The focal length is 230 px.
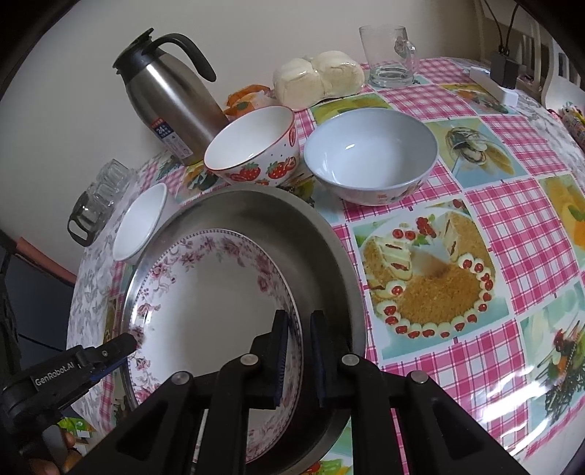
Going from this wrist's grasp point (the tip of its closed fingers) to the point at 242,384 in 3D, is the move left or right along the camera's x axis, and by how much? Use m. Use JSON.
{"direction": "left", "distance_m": 0.019}

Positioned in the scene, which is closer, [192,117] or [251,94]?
[192,117]

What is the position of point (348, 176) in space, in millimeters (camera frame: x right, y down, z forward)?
(48, -75, 196)

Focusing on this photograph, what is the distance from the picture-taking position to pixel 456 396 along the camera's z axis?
106 mm

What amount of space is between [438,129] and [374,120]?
4.14 inches

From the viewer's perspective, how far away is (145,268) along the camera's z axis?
18.4 centimetres

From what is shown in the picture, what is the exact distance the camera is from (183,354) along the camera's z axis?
0.17 metres

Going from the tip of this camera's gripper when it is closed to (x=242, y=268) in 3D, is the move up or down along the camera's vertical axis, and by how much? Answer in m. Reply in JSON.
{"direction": "up", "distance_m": 0.028}

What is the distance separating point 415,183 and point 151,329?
25.6cm

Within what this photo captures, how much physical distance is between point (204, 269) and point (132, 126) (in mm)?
571

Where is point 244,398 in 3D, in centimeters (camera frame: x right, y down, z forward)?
(-1.7, 4.6, 6.1)

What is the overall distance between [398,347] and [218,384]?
12.8 centimetres

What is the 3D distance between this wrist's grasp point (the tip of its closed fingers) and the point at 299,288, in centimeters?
1.8

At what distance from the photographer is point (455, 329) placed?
12.9cm

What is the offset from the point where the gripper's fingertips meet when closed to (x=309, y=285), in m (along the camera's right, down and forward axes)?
(0.006, -0.020, 0.002)

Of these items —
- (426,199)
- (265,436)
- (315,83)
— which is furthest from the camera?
(315,83)

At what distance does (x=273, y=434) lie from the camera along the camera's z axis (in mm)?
98

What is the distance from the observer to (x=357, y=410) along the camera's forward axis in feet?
0.18

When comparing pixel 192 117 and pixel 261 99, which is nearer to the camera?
pixel 192 117

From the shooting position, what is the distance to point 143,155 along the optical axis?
0.50 meters

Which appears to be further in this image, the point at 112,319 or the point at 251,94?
the point at 251,94

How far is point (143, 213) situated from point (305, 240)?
275mm

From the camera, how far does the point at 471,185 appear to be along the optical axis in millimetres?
165

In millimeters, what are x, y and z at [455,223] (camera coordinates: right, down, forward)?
(139, -30, 159)

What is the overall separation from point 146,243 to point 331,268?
0.20 metres

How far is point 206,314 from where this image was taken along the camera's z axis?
0.572 feet

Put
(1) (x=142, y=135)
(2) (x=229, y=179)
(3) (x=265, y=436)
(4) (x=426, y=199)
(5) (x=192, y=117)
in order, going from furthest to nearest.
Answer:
(1) (x=142, y=135) > (5) (x=192, y=117) > (2) (x=229, y=179) > (4) (x=426, y=199) > (3) (x=265, y=436)
